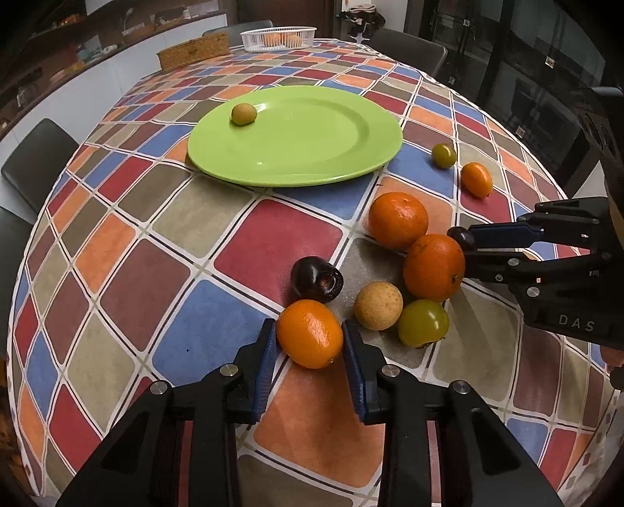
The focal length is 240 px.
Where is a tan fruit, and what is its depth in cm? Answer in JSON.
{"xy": [378, 307], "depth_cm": 11.7}
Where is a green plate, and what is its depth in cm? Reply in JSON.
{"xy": [308, 134], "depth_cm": 22.2}
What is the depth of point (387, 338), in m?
0.13
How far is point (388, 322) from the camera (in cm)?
11.7
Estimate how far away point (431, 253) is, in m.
0.12
